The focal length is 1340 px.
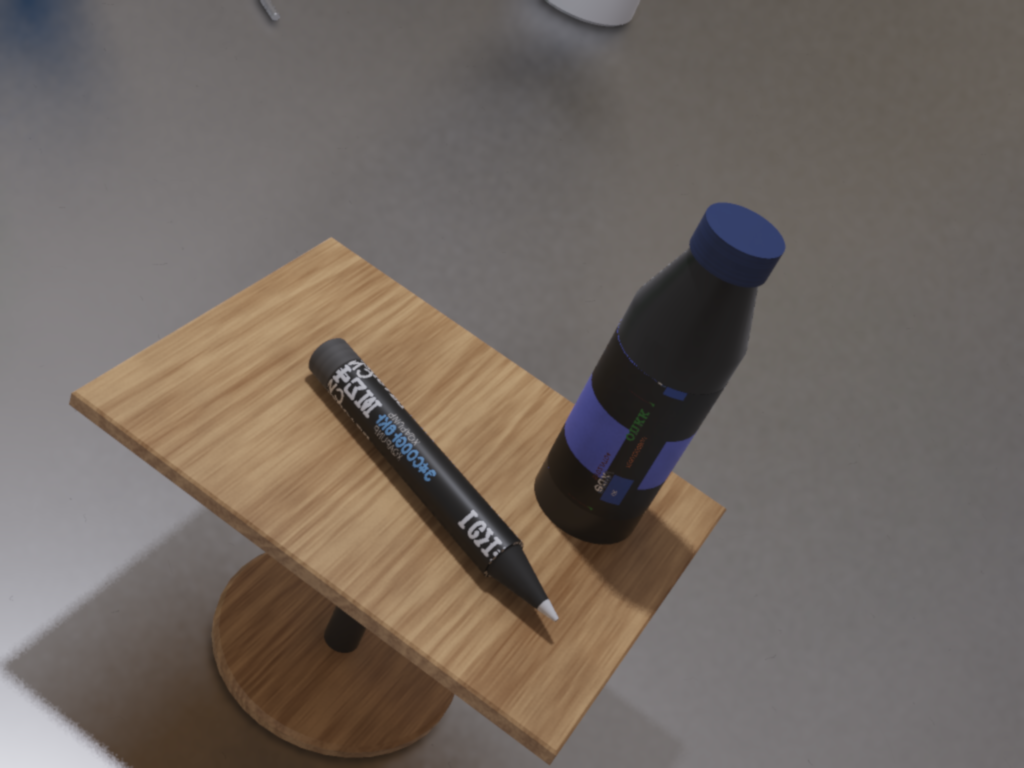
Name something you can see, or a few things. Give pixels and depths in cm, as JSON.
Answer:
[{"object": "marker", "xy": [428, 471], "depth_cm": 49.7}]

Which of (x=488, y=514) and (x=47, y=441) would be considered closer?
(x=488, y=514)

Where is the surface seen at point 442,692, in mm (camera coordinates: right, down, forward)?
(-31, 139, 600)

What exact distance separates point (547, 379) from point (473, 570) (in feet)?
1.071

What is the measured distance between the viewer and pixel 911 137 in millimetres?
1293

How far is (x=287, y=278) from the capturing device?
57.6 cm

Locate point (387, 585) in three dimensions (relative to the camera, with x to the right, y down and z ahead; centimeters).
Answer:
(-4.4, 7.1, 47.2)

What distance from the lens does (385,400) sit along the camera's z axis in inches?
20.23

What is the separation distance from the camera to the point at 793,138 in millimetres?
1192

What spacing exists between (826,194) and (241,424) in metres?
0.751

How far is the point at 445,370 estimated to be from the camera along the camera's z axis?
1.869 ft

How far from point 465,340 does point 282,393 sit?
99 millimetres

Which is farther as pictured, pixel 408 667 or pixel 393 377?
pixel 408 667

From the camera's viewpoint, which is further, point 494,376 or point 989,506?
point 989,506

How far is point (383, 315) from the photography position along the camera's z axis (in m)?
0.582

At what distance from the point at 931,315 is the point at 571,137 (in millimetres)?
314

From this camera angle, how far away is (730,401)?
0.861m

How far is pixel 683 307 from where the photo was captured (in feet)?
1.509
